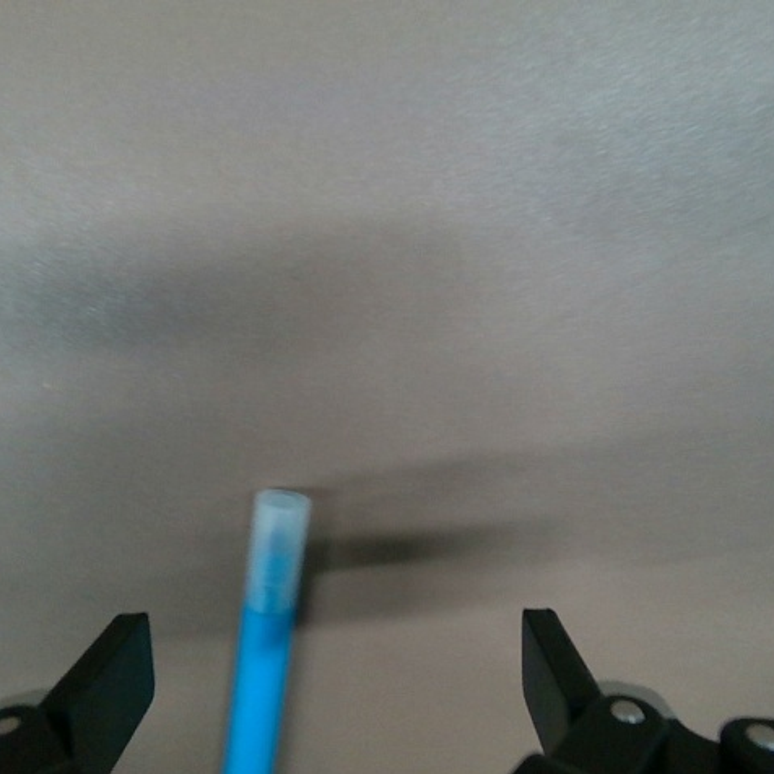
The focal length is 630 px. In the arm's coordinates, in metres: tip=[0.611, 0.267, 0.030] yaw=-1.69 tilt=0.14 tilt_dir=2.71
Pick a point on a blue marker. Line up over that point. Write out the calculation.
Blue marker: at (280, 513)
Where the gripper would land: (348, 557)
Error right in the image ≈ -0.019 m
Error up in the image ≈ 0.017 m
Image right, in the arm's axes = (cos(yaw), sin(yaw)) = (cos(-1.69), sin(-1.69)) = (-0.119, -0.993)
Image up, in the arm's axes = (-sin(yaw), cos(yaw)) = (0.993, -0.119)
Move = error right × image right + error up × image up = -0.019 × (-0.119, -0.993) + 0.017 × (0.993, -0.119) = (0.019, 0.017) m
New position = tip + move = (0.611, 0.267) + (0.019, 0.017) = (0.630, 0.284) m
Length of the move = √(0.019² + 0.017²) = 0.025 m
Lined up before the move (within 0.02 m)? 0.025 ≥ 0.02, so no
